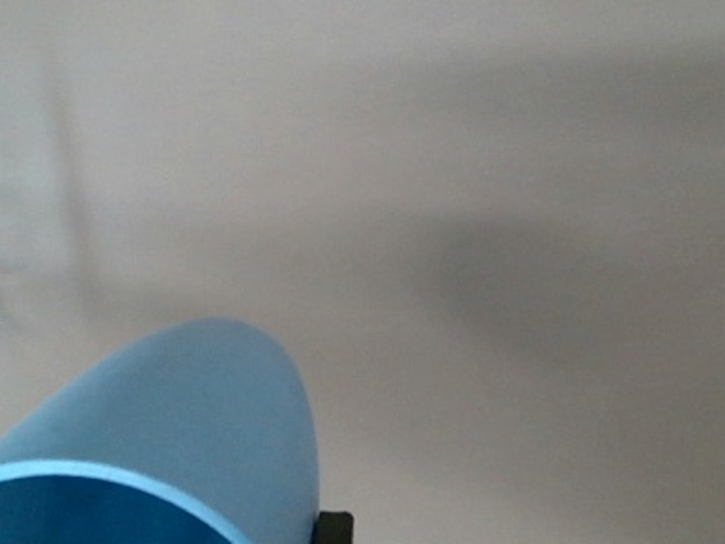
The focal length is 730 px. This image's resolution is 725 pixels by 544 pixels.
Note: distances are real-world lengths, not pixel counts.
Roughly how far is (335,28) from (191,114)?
0.155 m

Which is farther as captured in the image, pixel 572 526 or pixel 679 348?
pixel 572 526

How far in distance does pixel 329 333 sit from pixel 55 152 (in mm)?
350

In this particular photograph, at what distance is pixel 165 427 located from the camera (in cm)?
12.8

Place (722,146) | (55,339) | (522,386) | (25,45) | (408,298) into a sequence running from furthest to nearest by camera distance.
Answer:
(55,339), (25,45), (408,298), (522,386), (722,146)

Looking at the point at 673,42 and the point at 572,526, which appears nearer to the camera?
the point at 673,42

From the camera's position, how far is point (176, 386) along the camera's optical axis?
143 mm

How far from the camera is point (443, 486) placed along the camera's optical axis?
504mm

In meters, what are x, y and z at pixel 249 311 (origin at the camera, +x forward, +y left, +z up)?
(0.578, 0.090, -0.032)

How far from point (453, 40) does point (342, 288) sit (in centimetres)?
18.7

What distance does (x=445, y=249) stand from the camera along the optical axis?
0.449 meters

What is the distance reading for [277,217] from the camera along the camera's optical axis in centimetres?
53.1

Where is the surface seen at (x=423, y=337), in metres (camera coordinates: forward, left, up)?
(0.479, -0.040, -0.043)

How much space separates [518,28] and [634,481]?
261 mm

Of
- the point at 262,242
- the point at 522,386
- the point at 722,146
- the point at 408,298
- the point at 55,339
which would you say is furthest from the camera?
the point at 55,339

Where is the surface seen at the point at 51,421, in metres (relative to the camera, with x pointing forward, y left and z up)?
(0.128, 0.056, -0.027)

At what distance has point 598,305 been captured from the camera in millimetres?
398

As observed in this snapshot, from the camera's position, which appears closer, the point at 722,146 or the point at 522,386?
the point at 722,146

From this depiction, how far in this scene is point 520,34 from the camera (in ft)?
1.258

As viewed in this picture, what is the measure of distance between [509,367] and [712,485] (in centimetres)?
12.7

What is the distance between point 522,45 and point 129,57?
33.8cm

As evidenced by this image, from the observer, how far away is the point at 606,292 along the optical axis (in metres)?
0.393

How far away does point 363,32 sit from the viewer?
44.2 cm
